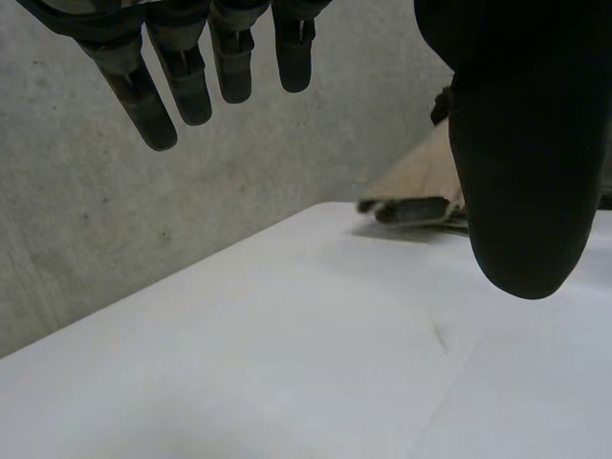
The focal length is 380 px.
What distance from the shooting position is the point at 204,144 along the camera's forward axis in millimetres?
735

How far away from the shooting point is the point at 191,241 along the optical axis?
2.411 feet

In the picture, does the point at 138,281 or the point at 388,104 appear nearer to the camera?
the point at 138,281

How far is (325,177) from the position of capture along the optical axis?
101.0cm

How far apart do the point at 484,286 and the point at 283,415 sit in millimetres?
288

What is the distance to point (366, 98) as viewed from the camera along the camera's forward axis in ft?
3.666

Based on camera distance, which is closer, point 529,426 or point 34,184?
point 529,426

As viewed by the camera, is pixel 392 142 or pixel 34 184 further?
pixel 392 142

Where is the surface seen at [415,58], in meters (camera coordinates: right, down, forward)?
(0.380, -0.610, 1.308)

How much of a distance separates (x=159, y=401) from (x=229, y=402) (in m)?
0.078

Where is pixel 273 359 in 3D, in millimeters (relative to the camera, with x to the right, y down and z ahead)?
(-35, 135, 400)

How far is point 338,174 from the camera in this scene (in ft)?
3.445

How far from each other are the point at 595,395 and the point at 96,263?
0.656 meters

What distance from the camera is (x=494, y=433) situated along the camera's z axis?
27.0 centimetres

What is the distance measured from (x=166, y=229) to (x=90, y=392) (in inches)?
13.50

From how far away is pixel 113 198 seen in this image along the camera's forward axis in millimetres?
620

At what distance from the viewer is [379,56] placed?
1.146 m

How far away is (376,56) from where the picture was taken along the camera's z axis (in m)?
1.137

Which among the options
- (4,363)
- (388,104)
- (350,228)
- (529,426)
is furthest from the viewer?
(388,104)

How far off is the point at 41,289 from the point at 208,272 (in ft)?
0.830

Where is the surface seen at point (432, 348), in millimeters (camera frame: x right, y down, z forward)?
(124, 114, 369)

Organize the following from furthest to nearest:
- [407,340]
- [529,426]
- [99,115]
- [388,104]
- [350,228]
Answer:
[388,104] > [350,228] > [99,115] > [407,340] > [529,426]

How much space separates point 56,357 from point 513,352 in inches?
21.68
